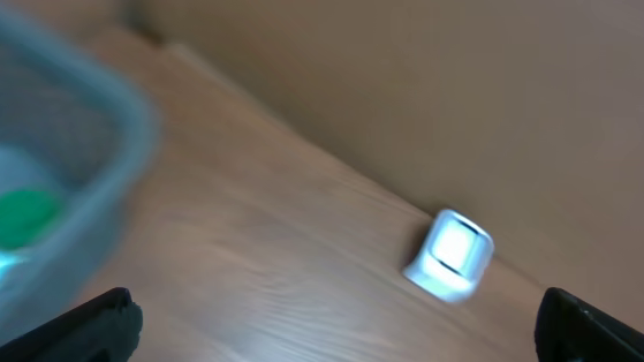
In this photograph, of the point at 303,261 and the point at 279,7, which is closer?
the point at 279,7

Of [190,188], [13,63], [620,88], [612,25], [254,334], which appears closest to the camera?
[13,63]

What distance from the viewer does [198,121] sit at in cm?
65.5

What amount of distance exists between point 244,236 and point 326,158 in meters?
0.22

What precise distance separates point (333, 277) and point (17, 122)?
0.47 meters

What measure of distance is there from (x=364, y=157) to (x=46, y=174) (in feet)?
1.62

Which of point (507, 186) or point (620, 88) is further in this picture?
point (507, 186)

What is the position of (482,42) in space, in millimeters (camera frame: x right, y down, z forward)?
(194, -168, 451)

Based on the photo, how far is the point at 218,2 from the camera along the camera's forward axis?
0.58 metres

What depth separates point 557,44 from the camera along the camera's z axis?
16.34 inches

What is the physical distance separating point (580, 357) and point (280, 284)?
1.766 feet

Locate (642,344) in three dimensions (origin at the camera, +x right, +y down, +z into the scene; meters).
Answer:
(0.054, 0.028, 0.063)

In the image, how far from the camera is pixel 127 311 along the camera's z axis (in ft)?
0.30

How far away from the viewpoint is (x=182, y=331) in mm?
506

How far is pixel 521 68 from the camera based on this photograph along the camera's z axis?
1.490ft

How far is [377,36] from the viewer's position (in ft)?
1.66

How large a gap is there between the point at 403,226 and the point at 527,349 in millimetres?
631

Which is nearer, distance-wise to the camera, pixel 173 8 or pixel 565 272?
pixel 173 8

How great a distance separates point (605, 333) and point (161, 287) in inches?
21.49

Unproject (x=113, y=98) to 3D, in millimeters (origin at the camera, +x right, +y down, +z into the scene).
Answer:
(-178, -70, 316)

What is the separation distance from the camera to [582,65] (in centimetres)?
42.0

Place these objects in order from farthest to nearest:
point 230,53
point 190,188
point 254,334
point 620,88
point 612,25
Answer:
point 230,53 → point 190,188 → point 254,334 → point 620,88 → point 612,25

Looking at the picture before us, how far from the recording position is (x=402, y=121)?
0.60m
